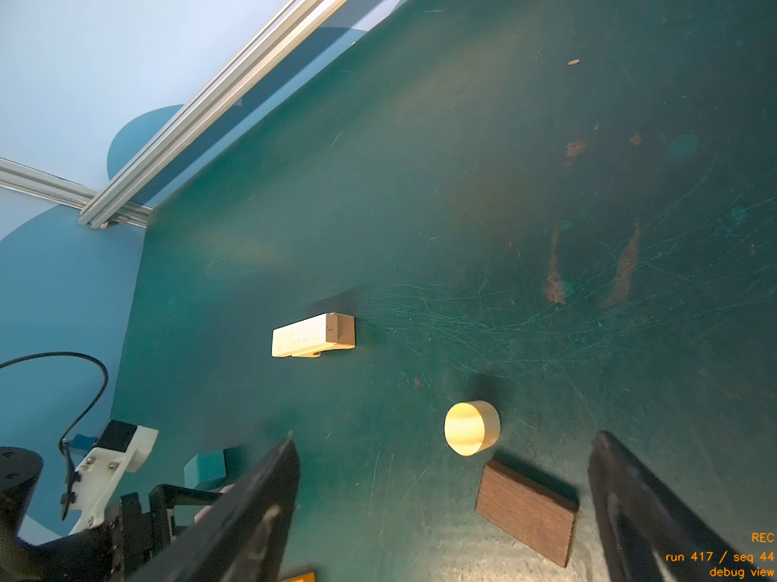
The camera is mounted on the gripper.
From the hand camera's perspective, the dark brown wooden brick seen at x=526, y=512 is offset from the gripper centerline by 13.3 centimetres down.
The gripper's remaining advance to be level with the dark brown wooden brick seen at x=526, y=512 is 5.6 centimetres.
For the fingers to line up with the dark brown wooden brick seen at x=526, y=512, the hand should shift 5.9 centimetres right.
